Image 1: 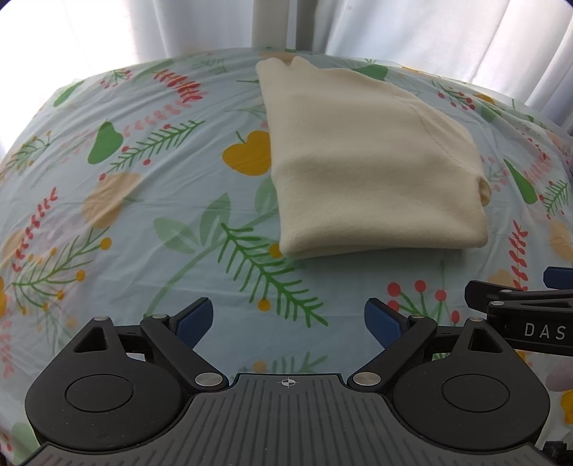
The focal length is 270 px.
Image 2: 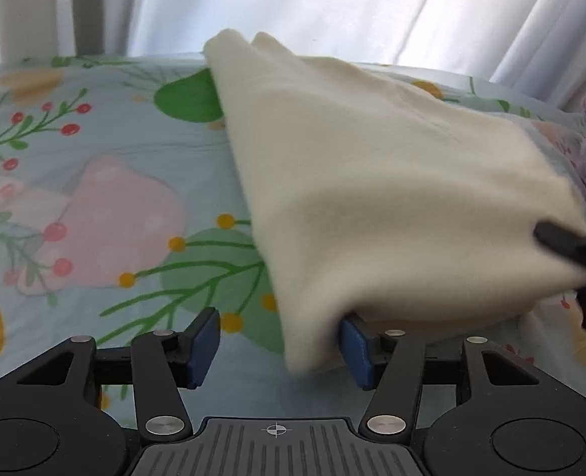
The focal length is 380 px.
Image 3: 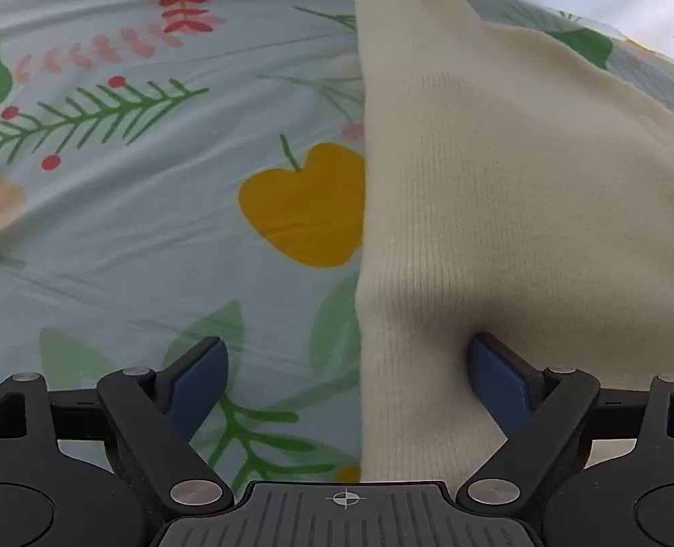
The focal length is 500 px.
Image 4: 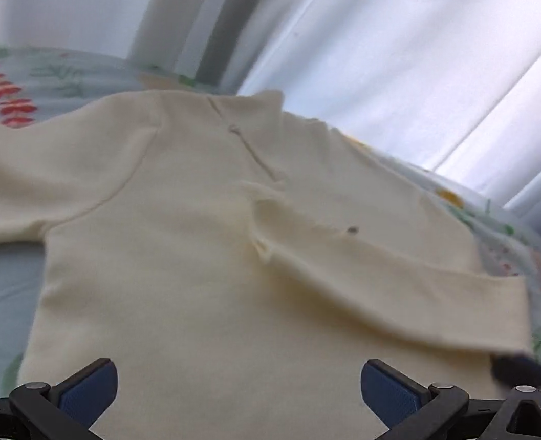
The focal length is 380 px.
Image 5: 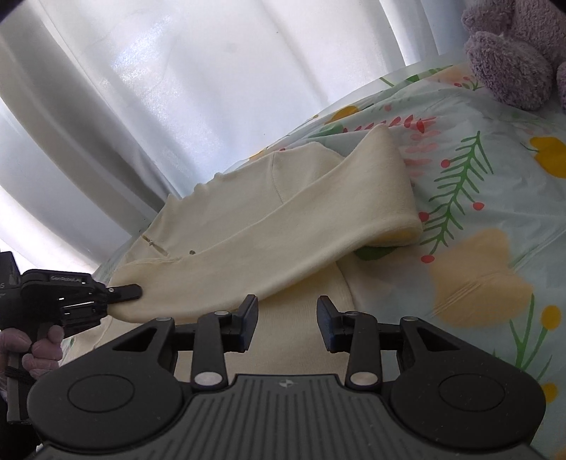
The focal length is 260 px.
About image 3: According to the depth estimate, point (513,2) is 32.6 cm from the camera.
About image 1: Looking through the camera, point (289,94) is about 25.0 cm away.
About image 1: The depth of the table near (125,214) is 23.5 cm.
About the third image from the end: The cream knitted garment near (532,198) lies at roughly 16.8 cm from the camera.
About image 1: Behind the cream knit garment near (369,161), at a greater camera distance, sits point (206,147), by 6.5 cm.
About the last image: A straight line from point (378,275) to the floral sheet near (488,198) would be 10.6 cm long.
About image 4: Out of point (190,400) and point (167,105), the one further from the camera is point (167,105).
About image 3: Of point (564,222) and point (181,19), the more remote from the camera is point (181,19).
